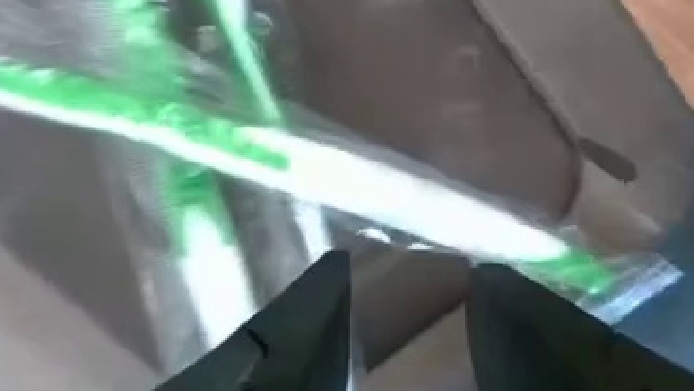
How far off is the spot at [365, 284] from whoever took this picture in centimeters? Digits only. 15.7
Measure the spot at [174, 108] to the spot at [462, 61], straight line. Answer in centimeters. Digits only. 6.5
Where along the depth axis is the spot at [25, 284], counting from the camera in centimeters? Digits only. 15.4
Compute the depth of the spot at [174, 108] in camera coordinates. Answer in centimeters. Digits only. 13.3
